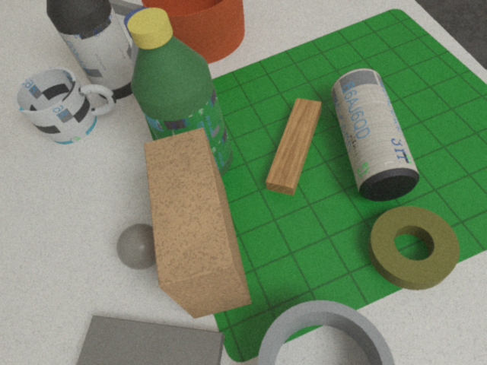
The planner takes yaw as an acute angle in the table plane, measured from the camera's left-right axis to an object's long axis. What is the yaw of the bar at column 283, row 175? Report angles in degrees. 70 deg
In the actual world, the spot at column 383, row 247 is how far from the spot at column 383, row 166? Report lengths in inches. 2.7 inches
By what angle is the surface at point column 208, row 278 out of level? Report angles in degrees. 90 deg
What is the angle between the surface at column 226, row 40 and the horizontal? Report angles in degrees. 86 deg
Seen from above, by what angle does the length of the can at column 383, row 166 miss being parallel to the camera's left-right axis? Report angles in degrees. 85 deg
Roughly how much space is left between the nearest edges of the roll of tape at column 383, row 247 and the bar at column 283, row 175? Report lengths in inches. 3.2 inches
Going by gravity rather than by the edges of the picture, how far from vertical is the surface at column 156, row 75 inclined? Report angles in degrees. 31 deg
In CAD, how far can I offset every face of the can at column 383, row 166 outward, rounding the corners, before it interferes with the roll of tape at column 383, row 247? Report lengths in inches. 0.6 inches
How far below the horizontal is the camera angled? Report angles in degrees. 57 deg
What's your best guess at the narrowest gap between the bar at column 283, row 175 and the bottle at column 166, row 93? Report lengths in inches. 1.9 inches
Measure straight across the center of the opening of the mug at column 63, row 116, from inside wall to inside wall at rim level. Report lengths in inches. 2.6 inches
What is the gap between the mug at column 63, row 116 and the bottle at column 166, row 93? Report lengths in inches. 3.7 inches
